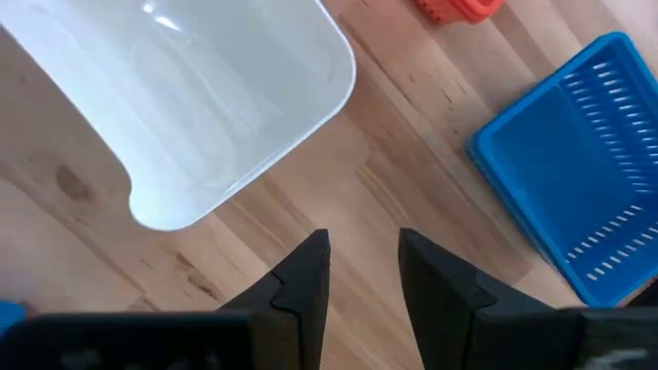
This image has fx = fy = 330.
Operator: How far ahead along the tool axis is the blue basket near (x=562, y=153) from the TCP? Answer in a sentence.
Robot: To be level with the blue basket near (x=562, y=153), the gripper must still advance 6.7 in.
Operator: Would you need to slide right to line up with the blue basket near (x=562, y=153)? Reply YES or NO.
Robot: YES
